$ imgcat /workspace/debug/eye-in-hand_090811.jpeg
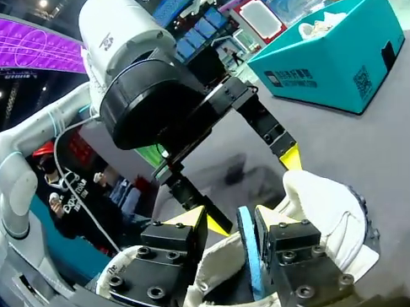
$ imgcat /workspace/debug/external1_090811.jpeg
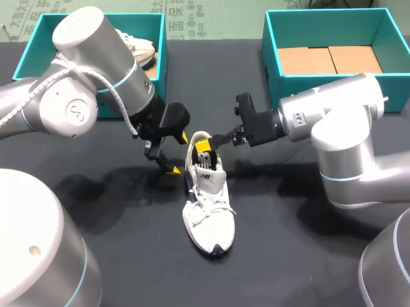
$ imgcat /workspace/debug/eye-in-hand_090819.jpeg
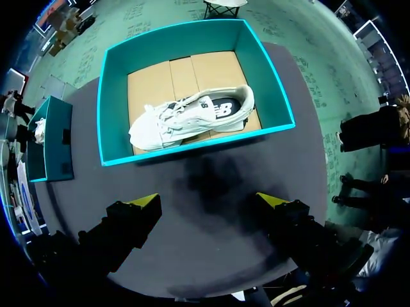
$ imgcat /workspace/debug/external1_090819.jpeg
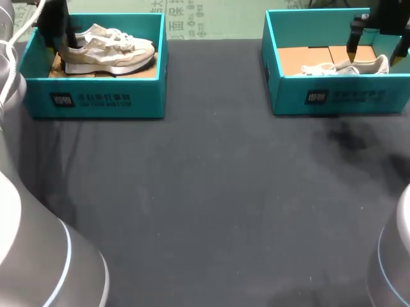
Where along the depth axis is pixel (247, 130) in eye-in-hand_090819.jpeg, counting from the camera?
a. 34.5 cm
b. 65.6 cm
a. 34.5 cm

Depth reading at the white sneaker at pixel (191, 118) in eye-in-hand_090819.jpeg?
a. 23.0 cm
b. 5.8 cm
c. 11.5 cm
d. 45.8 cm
a. 23.0 cm

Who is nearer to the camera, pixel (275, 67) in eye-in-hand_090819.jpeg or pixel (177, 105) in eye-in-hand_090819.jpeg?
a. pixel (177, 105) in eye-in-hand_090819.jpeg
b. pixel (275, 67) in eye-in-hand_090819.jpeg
a. pixel (177, 105) in eye-in-hand_090819.jpeg

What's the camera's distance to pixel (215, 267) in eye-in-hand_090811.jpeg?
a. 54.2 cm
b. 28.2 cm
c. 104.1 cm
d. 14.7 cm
d. 14.7 cm

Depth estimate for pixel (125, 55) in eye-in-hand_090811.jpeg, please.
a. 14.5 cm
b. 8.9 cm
a. 14.5 cm

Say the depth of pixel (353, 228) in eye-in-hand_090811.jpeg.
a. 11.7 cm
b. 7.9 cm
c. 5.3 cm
b. 7.9 cm

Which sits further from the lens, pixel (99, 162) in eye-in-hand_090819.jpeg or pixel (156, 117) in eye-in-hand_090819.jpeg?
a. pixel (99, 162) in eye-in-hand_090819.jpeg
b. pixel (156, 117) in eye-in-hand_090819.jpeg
a. pixel (99, 162) in eye-in-hand_090819.jpeg

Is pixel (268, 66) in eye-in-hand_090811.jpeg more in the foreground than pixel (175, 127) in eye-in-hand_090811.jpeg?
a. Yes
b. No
b. No

